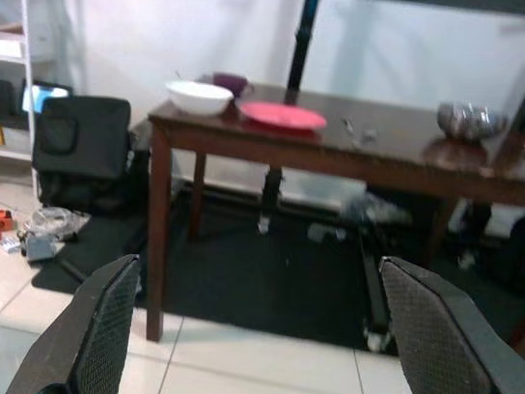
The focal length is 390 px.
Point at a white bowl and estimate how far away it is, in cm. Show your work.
Pixel: (198, 97)
Opposite edges: (168, 94), (228, 103)
Size in the image = √((228 - 168)² + (103 - 94)²) = 61 px
Real size ≈ 13.4 cm
Distance = focal length × real size / size in the image = 390 × 13.4 / 61 = 85.7 cm
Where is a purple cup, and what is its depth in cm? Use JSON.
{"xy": [232, 84], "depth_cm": 96.6}
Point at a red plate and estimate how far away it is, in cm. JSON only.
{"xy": [281, 114], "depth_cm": 93.4}
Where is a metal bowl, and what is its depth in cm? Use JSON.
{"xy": [469, 117], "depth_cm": 89.4}
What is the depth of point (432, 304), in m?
0.080
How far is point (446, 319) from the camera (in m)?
0.076
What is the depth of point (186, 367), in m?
1.043
